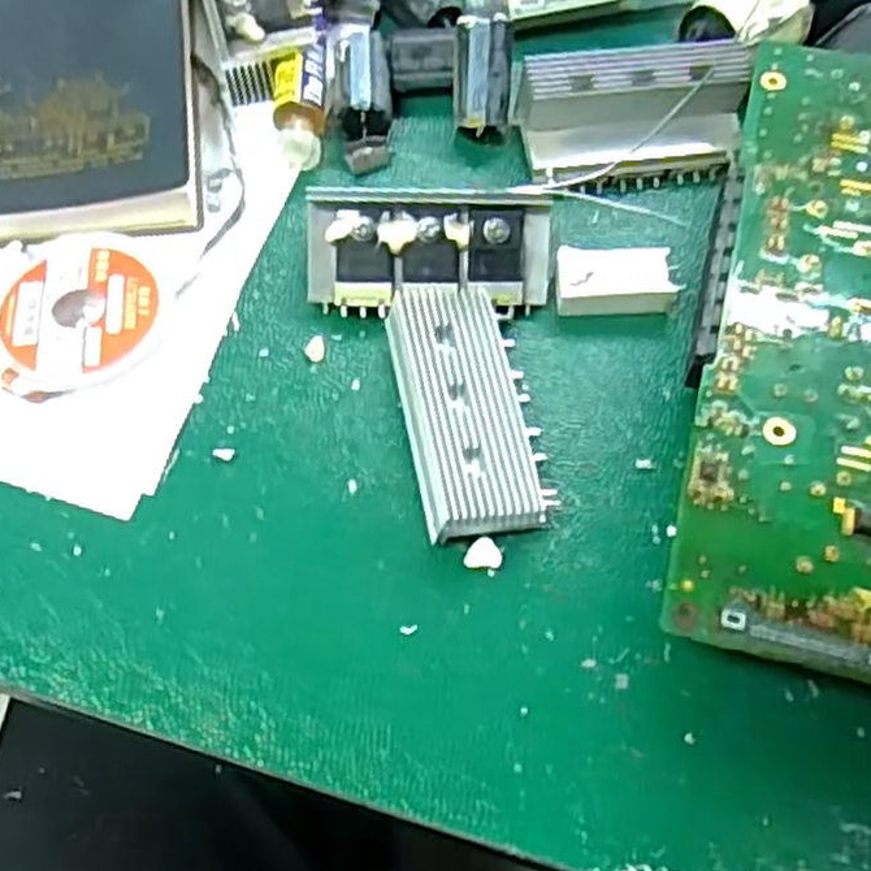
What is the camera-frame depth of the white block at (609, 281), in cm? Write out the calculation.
Edge pixels: (554, 286), (679, 286)
Real span across the line of sight ≈ 3.7 cm
Apparent span = 679 - 554 = 125 px
Focal length ≈ 960 px
Depth = focal length × real span / apparent span = 960 × 3.7 / 125 = 28.4 cm
